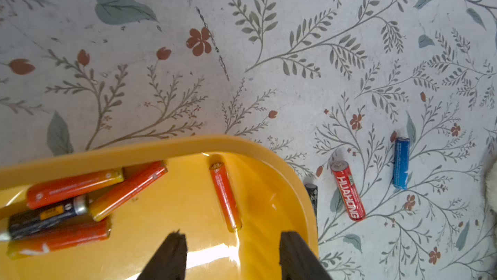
Question: The single orange battery @ (x=225, y=195) sideways from the fingers: how far (m)? Answer in JSON. Count left as positive.
Answer: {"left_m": 0.009}

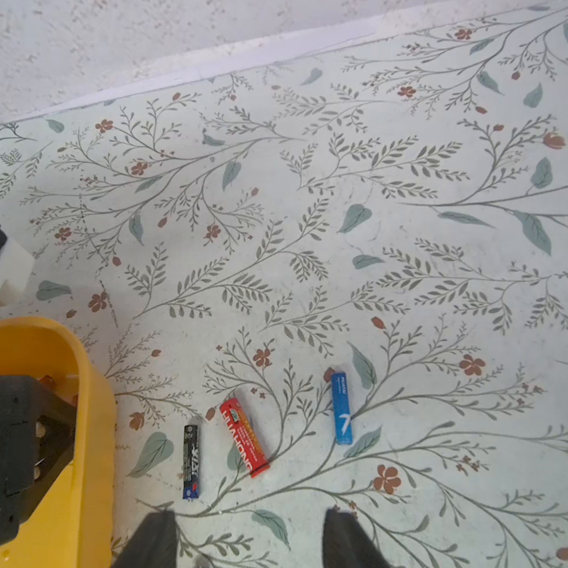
Question: The red battery @ (x=245, y=436) sideways from the fingers: how far (m)? Answer in JSON. Count left as positive.
Answer: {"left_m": 0.003}

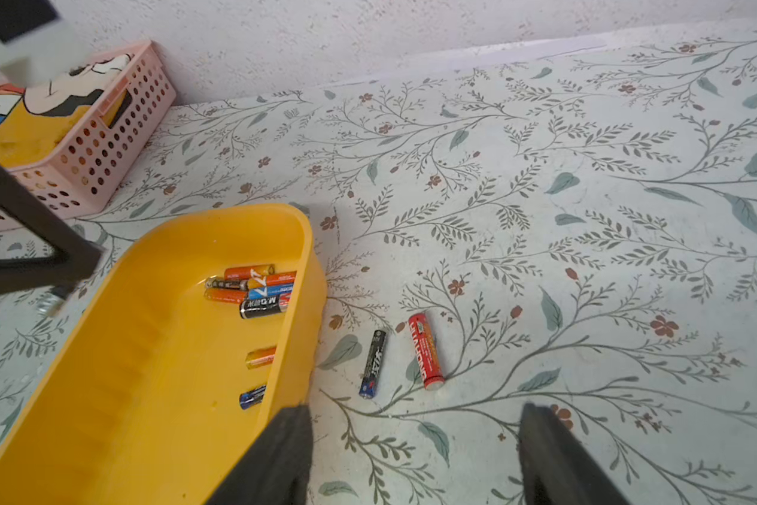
Question: The black battery @ (x=373, y=364) sideways from the fingers: how far (m)? Answer in JSON. Positive means left.
Answer: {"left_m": 0.030}

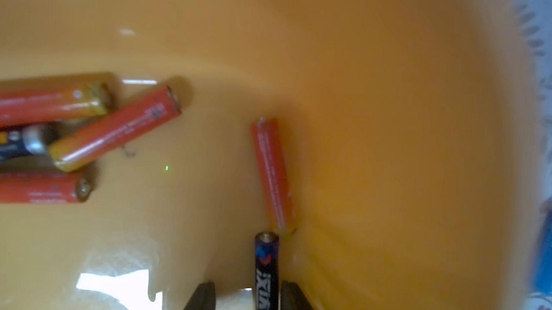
Question: The batteries @ (x=115, y=129) sideways from the fingers: how far (m)? Answer in JSON. Use signs: + is left.
Answer: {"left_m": 0.044}

